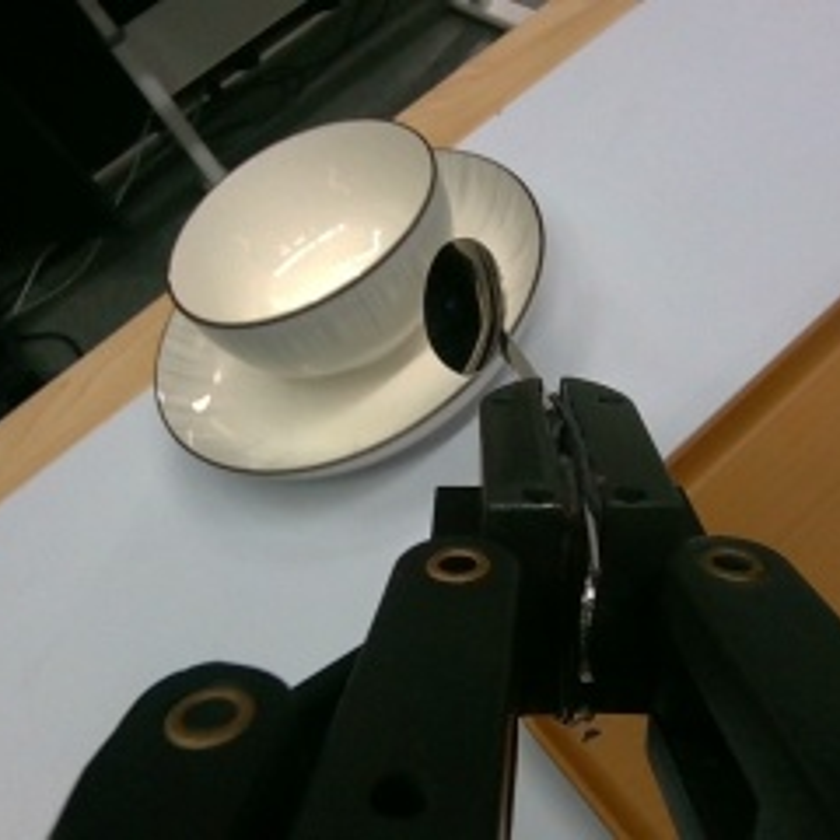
What is the distance between the camera and the white saucer at pixel [281, 428] in inches? Format: JSON -> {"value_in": 12.6}
Hey, how wide's the white cup at pixel [313, 236] in inches? Format: JSON -> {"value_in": 4.3}
